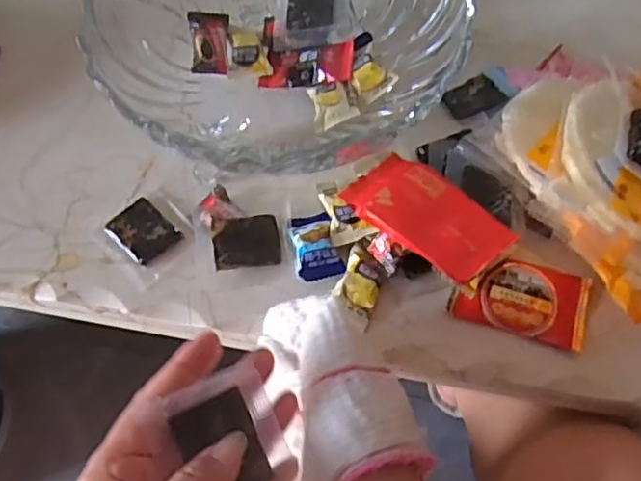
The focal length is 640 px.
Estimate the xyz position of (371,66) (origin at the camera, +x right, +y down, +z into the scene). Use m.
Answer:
(0.033, -0.114, 0.421)

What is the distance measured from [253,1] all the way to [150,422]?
1.067 ft

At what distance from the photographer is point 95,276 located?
0.41 m

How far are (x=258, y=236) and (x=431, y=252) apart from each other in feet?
0.36

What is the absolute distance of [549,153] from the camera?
36.6cm

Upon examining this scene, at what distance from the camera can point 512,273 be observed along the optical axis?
39.7 cm

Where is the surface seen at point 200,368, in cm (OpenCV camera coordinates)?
(-5.4, 5.8, 28.9)

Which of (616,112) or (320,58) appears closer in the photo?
(616,112)

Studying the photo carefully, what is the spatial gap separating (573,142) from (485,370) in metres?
0.14

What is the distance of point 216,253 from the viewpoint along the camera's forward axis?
1.303ft

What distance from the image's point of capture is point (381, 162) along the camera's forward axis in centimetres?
42.8

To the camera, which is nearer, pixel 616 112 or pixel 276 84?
pixel 616 112

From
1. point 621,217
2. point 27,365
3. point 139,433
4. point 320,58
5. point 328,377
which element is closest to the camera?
point 139,433

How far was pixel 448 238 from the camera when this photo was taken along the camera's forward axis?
0.38m

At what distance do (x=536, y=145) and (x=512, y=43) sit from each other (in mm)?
171

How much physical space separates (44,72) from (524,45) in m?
0.37

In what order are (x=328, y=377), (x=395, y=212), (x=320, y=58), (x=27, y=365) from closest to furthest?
(x=328, y=377), (x=395, y=212), (x=320, y=58), (x=27, y=365)

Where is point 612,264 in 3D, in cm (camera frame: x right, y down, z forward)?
(16.2, 1.3, 35.6)

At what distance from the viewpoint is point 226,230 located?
0.40 meters

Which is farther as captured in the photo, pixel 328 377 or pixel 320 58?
pixel 320 58

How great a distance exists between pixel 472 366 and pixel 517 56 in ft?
0.84

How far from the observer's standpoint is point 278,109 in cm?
46.1

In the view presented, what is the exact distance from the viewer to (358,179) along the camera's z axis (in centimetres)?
42.0
